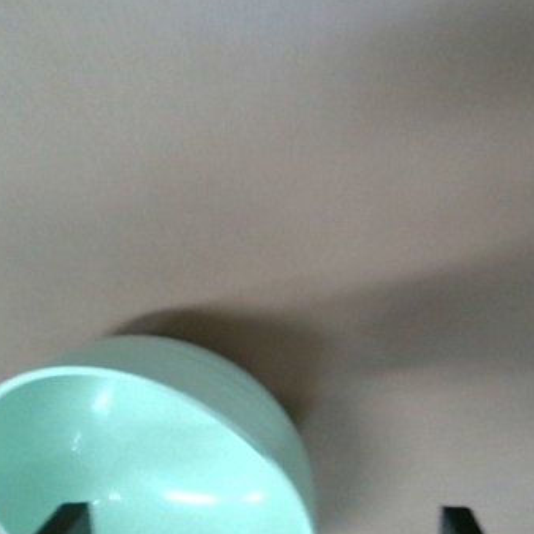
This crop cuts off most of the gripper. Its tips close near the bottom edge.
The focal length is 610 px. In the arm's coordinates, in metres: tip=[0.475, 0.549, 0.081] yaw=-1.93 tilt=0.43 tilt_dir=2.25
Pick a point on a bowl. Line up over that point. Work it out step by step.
Bowl: pixel (144, 501)
Going straight down, the gripper lands at: (332, 354)
Offset right in the image ≈ -0.079 m
Offset up in the image ≈ -0.074 m
Image right, in the arm's axes = (cos(yaw), sin(yaw)) = (cos(-1.93), sin(-1.93)) = (-0.352, -0.936)
Image up, in the arm's axes = (-sin(yaw), cos(yaw)) = (0.936, -0.352)
Move = offset right × image right + offset up × image up = -0.079 × (-0.352, -0.936) + (-0.074) × (0.936, -0.352) = (-0.041, 0.100) m
Target = tip + move = (0.475, 0.549) + (-0.041, 0.100) = (0.434, 0.649) m
Distance to move = √((-0.041)² + 0.100²) = 0.108 m
Lined up before moving (within 0.02 m)? 0.108 ≥ 0.02, so no
